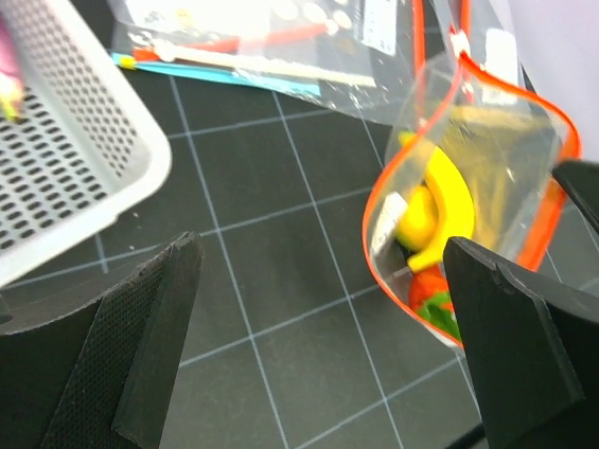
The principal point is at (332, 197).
Operator: Could you work out the 3D offset from the gripper's fingertips to the eggplant? Three numbers please, in millimetres, along the camera axes: x right, y down, z forward.
Robot: (-270, -119, 196)
Operator: Find the displacement vector from the gripper fingertips to the banana, in millimetres, with components along the camera axes, x right, y down, z forward.
Robot: (111, -26, 235)
